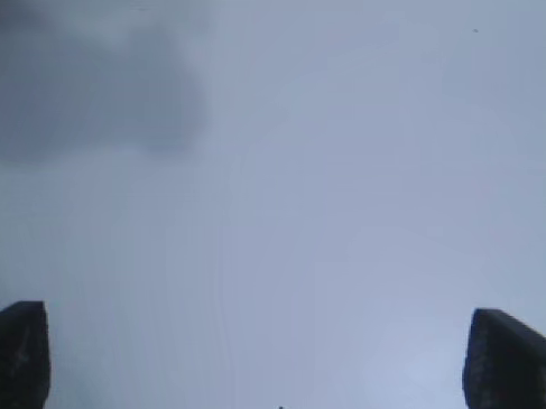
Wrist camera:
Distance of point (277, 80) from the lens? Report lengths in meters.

It's 0.301 m away.

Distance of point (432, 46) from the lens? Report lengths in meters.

It's 0.308 m away.

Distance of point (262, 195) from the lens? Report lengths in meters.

It's 0.299 m away.

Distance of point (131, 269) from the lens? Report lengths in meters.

It's 0.294 m away.

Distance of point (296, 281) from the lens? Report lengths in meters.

It's 0.300 m away.

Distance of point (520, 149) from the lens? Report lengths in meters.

It's 0.309 m away.

